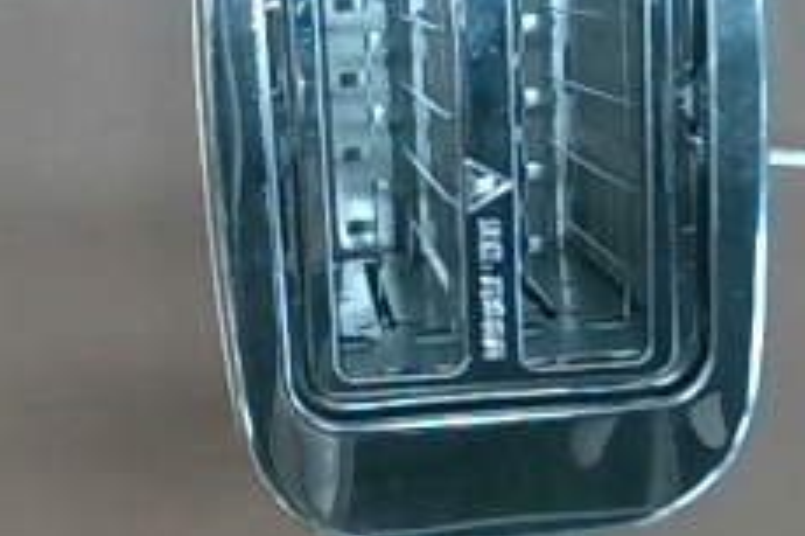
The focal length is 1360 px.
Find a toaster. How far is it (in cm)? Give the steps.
Pixel: (484, 92)
Opposite edges: (199, 114), (766, 95)
Span in the image = √((766 - 199)² + (114 - 95)²) = 567 px
Actual span ≈ 15.4 cm
Depth = focal length · actual span / span in the image = 1360 · 15.4 / 567 = 36.9 cm
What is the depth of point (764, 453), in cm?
57.4
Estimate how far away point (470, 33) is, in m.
0.369
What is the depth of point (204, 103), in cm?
37.0
